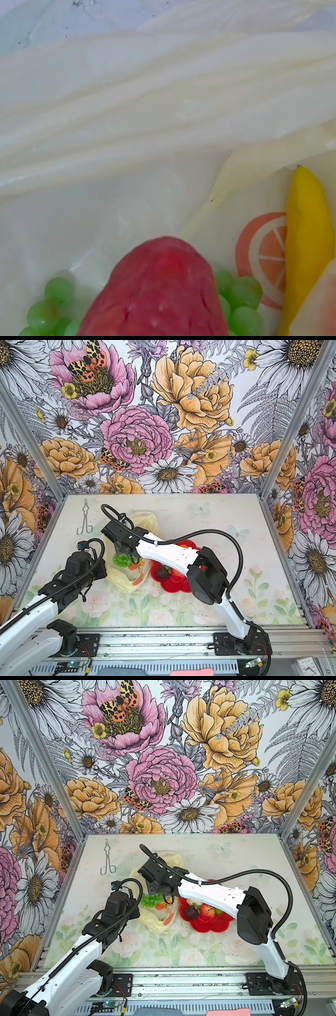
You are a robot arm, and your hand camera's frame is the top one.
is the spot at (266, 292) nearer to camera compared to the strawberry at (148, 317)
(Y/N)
N.
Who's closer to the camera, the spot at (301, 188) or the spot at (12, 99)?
The spot at (12, 99).
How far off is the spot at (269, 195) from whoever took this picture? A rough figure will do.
Approximately 24 centimetres.
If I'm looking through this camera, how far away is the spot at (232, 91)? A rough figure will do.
Approximately 12 centimetres.
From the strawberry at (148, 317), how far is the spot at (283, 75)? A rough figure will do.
Approximately 10 centimetres.
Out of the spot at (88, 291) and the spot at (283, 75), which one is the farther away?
The spot at (88, 291).
